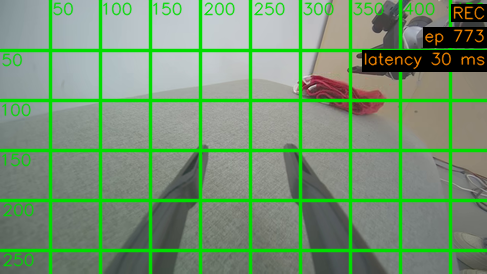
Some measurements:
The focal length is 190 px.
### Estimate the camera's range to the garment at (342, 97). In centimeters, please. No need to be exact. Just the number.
37

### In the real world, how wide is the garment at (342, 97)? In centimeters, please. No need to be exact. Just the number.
6

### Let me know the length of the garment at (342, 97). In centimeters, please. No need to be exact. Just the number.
19

